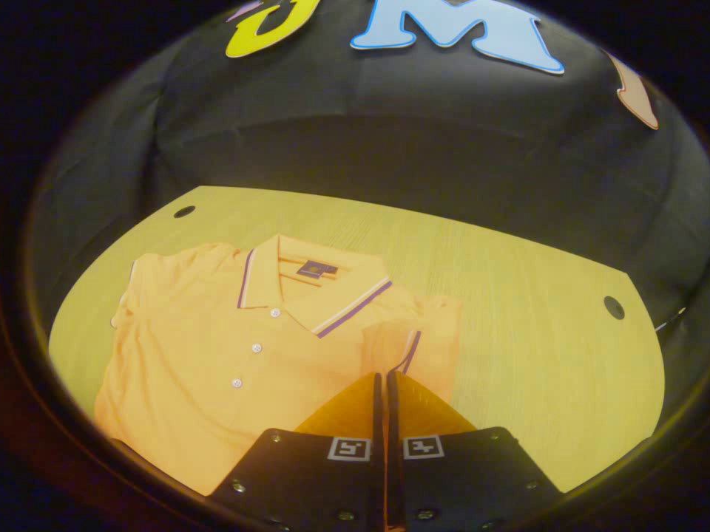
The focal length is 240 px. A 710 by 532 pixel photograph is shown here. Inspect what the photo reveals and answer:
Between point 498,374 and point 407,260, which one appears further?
point 407,260

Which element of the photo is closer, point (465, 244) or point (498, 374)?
point (498, 374)

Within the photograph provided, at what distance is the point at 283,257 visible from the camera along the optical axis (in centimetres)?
27.3

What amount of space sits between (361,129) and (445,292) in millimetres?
319

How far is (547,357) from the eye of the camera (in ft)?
0.523

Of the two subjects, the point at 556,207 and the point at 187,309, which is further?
the point at 556,207

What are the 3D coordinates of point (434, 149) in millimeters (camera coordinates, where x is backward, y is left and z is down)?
(-314, -119, -210)

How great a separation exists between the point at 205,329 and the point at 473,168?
0.430 metres

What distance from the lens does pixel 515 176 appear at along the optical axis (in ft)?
0.938

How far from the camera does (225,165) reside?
1.510 feet

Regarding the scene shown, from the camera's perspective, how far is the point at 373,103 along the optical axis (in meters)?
0.294

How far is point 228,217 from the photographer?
375mm

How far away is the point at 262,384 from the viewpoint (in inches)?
6.17

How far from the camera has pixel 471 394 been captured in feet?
0.483

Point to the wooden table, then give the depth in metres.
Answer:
(538, 332), 0.185 metres

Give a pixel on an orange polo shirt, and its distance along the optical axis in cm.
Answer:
(228, 355), 17.5 cm

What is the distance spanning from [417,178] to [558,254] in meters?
0.290

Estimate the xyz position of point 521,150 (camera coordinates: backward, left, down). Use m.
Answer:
(-0.254, -0.249, -0.209)
